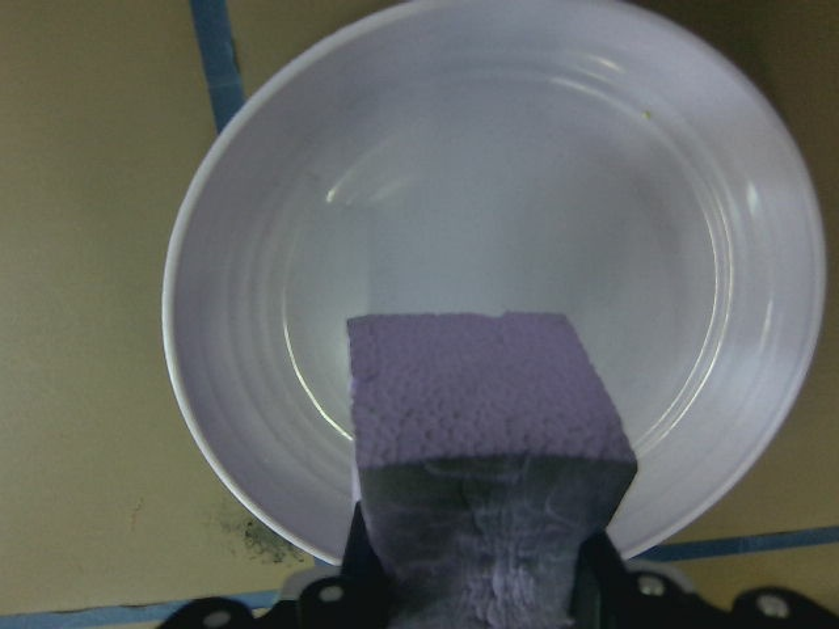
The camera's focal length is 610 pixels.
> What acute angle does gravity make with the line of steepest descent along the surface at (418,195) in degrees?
88
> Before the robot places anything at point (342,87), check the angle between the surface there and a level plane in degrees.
47
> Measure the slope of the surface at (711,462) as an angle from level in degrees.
53
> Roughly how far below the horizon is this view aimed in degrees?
66
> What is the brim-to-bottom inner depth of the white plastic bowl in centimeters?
2
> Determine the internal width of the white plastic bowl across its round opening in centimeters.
19
